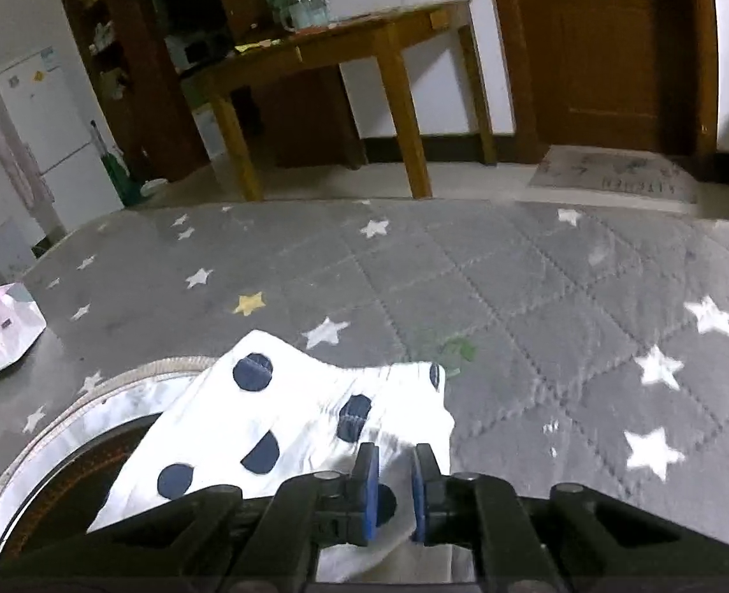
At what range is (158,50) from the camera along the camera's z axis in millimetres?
2880

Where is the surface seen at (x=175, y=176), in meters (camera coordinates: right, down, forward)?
(-1.455, -0.943, 3.375)

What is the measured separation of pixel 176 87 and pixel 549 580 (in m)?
3.757

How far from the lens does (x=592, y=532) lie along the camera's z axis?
6.5 centimetres

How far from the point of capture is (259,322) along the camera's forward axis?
0.288m

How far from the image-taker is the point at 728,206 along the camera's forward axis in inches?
52.65

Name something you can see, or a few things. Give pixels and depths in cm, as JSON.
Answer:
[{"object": "star-patterned quilt", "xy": [615, 307], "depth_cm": 21.5}]

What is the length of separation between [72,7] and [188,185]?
189.6 centimetres

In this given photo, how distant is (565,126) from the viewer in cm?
192.8

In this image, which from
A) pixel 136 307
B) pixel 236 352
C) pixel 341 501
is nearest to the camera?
pixel 341 501

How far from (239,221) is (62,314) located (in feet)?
0.673

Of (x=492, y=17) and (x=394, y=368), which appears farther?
(x=492, y=17)

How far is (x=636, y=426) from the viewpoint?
160 mm

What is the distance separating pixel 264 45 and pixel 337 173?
105.0cm

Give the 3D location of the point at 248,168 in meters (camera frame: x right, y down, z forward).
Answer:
(-0.447, -0.496, 1.740)

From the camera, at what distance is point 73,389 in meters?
0.292

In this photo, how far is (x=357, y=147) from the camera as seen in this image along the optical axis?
2.351 metres

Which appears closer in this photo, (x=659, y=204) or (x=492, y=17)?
(x=659, y=204)
